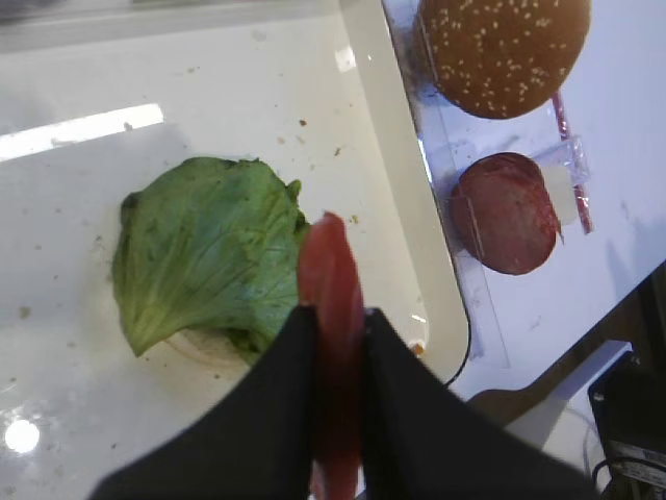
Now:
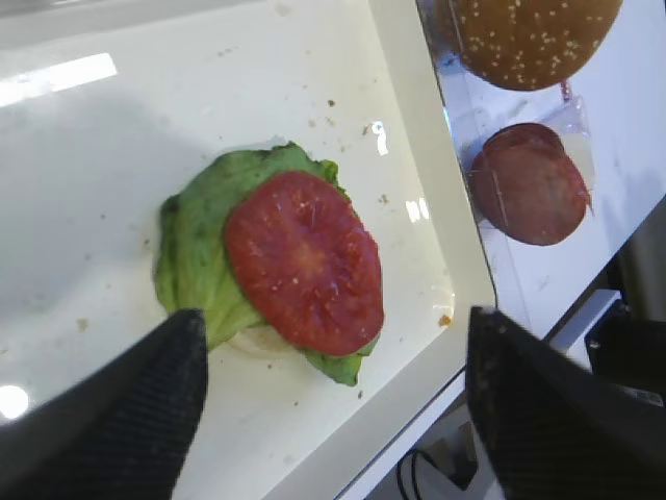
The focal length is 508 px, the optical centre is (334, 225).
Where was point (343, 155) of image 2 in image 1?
[313, 173]
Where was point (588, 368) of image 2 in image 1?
[590, 422]
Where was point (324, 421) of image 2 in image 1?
hidden
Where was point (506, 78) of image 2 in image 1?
[477, 105]
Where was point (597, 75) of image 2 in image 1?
[599, 118]
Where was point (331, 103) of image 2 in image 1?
[303, 123]
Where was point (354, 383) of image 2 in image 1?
hidden
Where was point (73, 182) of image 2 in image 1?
[32, 175]
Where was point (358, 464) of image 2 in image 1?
hidden
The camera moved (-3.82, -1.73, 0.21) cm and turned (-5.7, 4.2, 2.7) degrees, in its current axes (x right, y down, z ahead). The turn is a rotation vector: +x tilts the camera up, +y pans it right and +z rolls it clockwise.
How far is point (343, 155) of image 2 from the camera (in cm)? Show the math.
Match in image 1: (313, 173)
Lens distortion: small
Without the rotation = (313, 173) rotated by (5.7, -4.2, -2.7) degrees = (271, 123)
Parallax in x = 271 - 343 = -72 px
Pixels from centre = 271 - 334 = -63 px
Depth = (focal length × move right - pixels from centre × move ahead) / parallax = (508 × (-3.82) - (-63) × 0.21) / (-72) = (-1940.56 - (-13.23)) / (-72) = -1927.33 / (-72) = 26.8 cm
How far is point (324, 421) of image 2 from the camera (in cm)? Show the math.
Match in image 1: hidden, so can't triangulate
Depth by eye ≈ 26.0 cm
